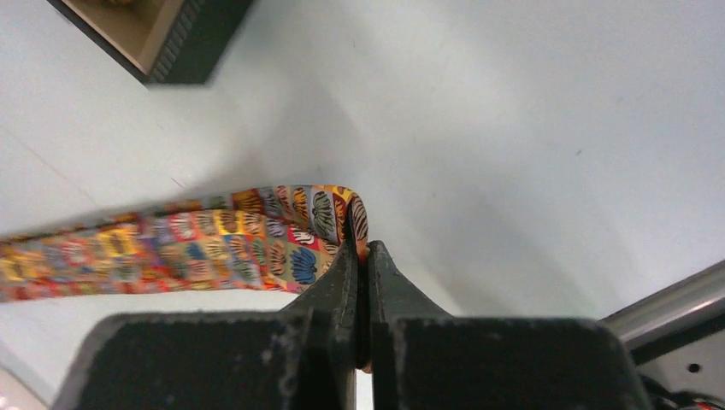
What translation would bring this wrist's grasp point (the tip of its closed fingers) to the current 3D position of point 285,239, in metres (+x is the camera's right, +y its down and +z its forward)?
(-0.048, 0.003, 0.077)

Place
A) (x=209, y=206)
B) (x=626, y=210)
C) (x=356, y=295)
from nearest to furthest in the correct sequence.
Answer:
(x=356, y=295) → (x=626, y=210) → (x=209, y=206)

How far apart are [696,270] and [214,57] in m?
0.287

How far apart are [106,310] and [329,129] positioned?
0.825ft

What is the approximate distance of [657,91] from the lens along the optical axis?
0.564 ft

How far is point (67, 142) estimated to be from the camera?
0.261 metres

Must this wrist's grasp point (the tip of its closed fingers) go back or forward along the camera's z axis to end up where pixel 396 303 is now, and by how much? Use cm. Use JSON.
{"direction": "back", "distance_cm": 6.4}

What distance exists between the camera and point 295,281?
23.7 cm

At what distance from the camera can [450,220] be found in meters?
0.213

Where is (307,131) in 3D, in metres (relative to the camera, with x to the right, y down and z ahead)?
(-0.034, -0.044, 0.217)

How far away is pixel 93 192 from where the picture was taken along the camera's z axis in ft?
0.881

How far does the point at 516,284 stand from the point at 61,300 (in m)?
0.363

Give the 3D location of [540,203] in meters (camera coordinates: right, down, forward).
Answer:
(0.095, -0.001, 0.199)

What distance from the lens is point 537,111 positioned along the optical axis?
0.186 metres

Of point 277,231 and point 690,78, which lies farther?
point 277,231

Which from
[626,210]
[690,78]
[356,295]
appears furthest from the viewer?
[626,210]

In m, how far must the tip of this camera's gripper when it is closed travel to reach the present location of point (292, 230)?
0.085

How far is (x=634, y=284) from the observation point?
20.0 centimetres

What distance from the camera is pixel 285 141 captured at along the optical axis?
0.222 meters

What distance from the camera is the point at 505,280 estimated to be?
216 mm

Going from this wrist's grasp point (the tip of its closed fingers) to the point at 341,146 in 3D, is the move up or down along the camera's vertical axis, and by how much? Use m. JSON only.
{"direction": "up", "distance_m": 0.052}

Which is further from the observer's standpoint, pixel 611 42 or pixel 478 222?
pixel 478 222

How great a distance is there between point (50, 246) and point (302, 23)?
0.856 ft

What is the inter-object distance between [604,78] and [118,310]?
37.4 cm

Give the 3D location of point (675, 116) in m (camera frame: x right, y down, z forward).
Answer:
(0.147, -0.042, 0.173)

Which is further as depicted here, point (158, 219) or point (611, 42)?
point (158, 219)

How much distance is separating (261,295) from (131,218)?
11.1 centimetres
